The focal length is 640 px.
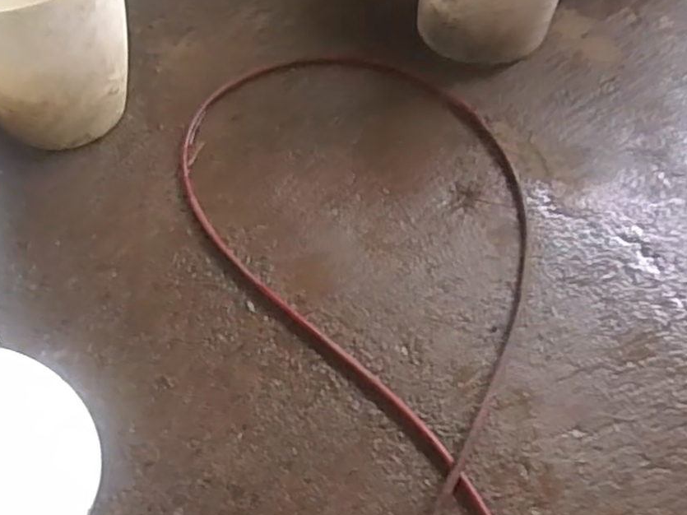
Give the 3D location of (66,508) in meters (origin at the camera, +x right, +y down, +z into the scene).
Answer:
(-0.083, 0.075, 0.182)

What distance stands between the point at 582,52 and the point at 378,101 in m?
0.418

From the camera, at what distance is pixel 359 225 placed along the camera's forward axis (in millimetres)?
1030

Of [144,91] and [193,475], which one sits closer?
[193,475]

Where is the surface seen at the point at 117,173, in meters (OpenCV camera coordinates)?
(-0.396, -0.147, 1.089)

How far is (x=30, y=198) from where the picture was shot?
1028 millimetres

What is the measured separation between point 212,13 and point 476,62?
568 millimetres

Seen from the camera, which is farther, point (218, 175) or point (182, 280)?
point (218, 175)

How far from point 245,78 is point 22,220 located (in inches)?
19.58

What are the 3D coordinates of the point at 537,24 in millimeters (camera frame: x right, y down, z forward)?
(348, -421, 1192)

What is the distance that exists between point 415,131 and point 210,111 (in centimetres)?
38.5

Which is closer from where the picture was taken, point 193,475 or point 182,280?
point 193,475

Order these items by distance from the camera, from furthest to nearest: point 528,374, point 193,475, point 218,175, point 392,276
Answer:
point 218,175 → point 392,276 → point 528,374 → point 193,475

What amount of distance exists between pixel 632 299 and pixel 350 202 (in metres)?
0.447

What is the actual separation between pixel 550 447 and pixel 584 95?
68.7 cm

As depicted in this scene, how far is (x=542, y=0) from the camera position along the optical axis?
114.9 centimetres

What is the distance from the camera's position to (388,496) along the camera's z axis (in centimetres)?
78.5

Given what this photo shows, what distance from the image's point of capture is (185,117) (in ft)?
3.847

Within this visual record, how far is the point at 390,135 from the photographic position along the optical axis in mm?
1154

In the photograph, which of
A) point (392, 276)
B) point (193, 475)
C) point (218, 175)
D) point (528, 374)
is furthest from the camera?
point (218, 175)

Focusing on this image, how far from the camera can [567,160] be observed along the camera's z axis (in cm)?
111.0

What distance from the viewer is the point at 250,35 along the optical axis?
51.72 inches

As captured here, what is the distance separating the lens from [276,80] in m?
1.237
